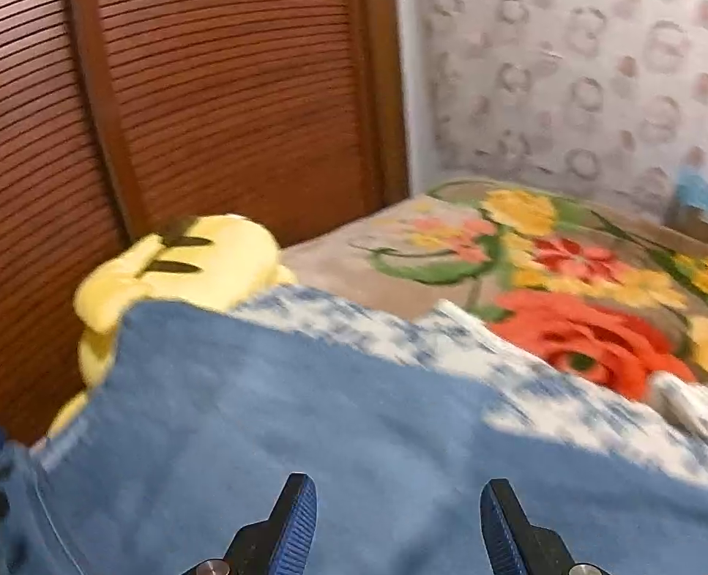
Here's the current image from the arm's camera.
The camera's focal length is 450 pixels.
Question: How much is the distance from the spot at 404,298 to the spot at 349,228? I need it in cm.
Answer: 36.8cm.

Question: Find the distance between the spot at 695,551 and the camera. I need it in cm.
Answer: 14.4cm.

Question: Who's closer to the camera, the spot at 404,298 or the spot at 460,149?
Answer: The spot at 404,298.

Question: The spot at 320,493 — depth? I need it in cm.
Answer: 19.1cm.

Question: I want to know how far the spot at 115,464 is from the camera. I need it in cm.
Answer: 23.9cm.

